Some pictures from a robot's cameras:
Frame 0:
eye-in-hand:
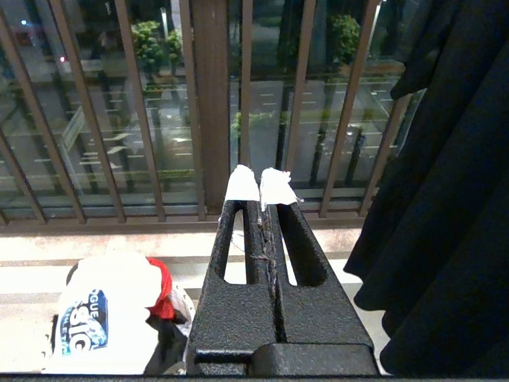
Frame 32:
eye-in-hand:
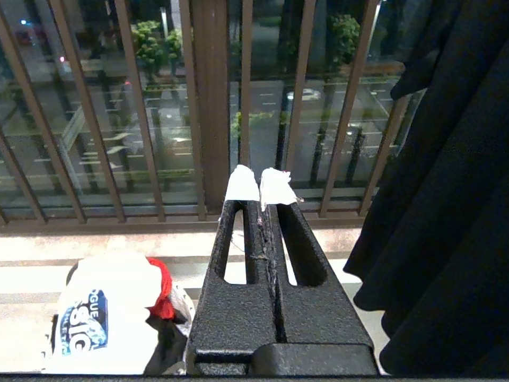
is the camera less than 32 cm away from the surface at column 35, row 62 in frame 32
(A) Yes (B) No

(B) No

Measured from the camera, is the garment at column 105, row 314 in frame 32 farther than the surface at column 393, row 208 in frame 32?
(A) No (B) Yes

(B) Yes

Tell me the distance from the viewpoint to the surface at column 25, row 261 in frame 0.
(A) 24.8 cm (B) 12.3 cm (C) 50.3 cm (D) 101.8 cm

(D) 101.8 cm

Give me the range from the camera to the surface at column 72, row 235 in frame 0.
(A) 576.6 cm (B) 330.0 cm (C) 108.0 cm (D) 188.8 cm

(C) 108.0 cm

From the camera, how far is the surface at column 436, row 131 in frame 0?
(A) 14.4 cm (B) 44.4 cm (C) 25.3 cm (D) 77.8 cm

(B) 44.4 cm

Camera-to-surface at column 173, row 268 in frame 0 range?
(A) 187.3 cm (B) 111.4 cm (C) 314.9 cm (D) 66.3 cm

(B) 111.4 cm

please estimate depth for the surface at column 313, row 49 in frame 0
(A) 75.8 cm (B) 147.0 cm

(A) 75.8 cm

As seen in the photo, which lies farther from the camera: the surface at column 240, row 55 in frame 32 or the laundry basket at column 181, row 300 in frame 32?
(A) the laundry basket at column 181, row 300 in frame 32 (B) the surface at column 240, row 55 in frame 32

(A) the laundry basket at column 181, row 300 in frame 32

